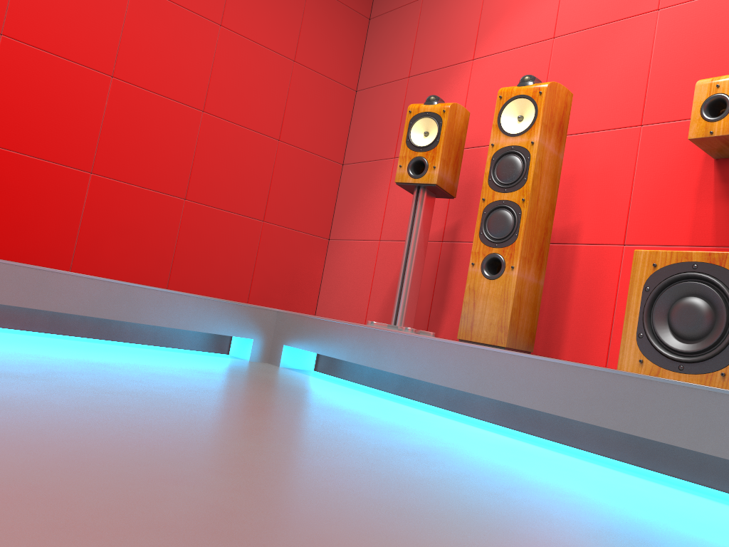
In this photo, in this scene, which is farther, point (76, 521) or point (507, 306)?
point (507, 306)

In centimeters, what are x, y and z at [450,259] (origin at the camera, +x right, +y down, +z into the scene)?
(44, -7, 324)

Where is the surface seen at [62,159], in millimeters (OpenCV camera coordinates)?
(-1456, -550, 3041)

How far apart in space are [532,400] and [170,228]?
228 centimetres

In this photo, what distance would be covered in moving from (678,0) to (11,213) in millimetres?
3044

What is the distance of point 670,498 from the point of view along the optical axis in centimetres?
137

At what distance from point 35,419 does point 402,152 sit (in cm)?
203

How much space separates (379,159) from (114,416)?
287 cm

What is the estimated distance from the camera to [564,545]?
88cm

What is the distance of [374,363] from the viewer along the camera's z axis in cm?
236

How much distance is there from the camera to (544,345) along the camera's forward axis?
273 centimetres

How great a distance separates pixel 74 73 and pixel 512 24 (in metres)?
2.19

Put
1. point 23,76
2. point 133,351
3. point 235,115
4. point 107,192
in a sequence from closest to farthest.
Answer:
1. point 133,351
2. point 23,76
3. point 107,192
4. point 235,115

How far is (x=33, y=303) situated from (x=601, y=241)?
7.26 feet

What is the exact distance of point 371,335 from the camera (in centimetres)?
240

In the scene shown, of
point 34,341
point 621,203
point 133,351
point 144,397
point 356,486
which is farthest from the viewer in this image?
point 621,203

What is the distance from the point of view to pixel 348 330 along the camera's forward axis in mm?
2509

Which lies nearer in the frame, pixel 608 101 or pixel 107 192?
pixel 608 101

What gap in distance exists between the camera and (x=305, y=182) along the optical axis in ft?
12.9

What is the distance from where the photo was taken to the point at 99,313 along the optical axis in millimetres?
2414

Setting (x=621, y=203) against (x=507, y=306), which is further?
(x=621, y=203)

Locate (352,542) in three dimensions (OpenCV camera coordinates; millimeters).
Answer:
(-14, 316, 741)

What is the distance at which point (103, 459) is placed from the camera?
90cm
